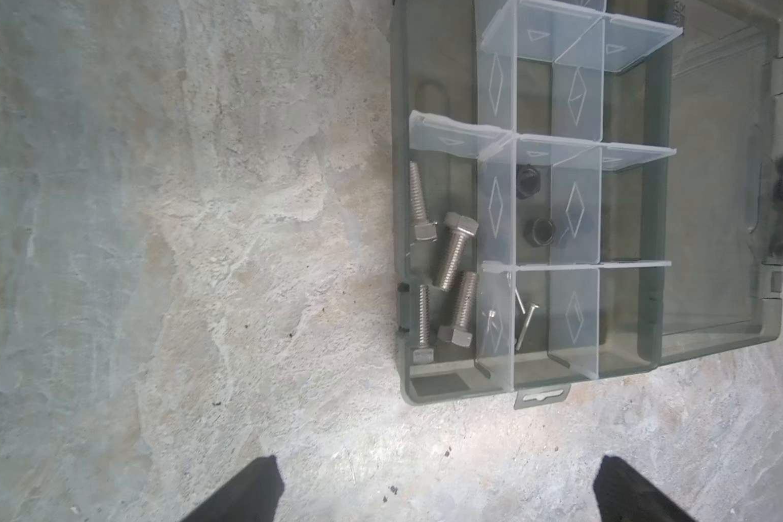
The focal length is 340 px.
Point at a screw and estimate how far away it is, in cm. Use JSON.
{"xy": [462, 227], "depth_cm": 23.1}
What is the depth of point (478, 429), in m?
0.268
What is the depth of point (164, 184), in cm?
19.5
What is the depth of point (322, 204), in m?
0.222
